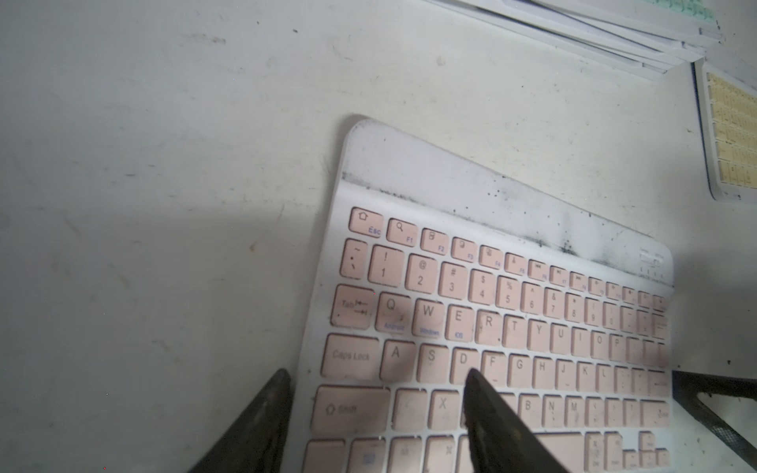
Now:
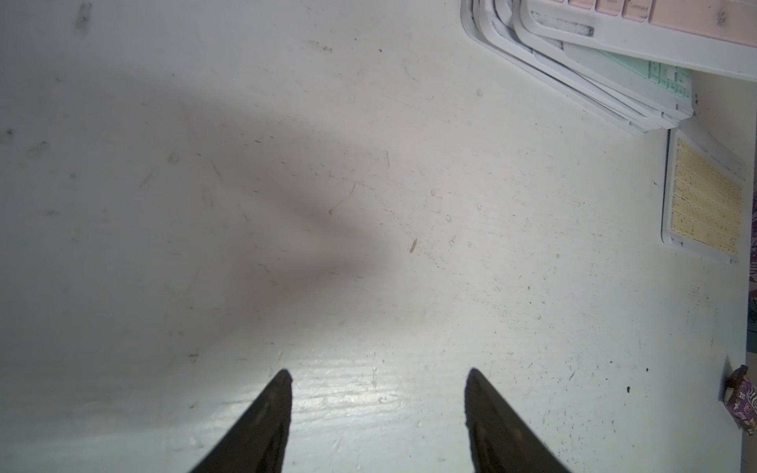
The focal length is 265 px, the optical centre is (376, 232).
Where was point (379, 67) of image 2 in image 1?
[297, 51]
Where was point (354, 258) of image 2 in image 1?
[297, 303]
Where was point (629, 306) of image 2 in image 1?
[689, 287]
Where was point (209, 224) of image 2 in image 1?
[68, 300]
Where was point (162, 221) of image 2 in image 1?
out of view
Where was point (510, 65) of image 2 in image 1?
[476, 22]
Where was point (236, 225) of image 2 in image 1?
[110, 293]
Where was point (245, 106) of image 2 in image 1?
[105, 132]
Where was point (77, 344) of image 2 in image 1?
out of view
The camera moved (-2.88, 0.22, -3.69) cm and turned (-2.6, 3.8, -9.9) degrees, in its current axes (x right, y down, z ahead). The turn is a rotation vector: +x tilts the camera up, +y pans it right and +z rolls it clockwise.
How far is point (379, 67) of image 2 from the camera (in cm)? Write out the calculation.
Same point in image 1: (297, 51)
Lens distortion: small, but non-square pixels can throw off triangulation
Estimated depth ≈ 14.2 cm
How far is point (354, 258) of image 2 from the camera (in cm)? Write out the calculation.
Same point in image 1: (297, 303)
Lens distortion: small
With the camera's turn undone = (297, 303) rotated by (2.6, -3.8, 9.9) degrees = (268, 276)
Disparity in x = 268 - 354 = -86 px
Pixels from centre = 268 - 376 = -108 px
Depth = (focal length · move right - pixels from centre · move ahead) / disparity = (265 · (-2.88) - (-108) · (-3.69)) / (-86) = (-763.2 - 398.52) / (-86) = -1161.72 / (-86) = 13.5 cm
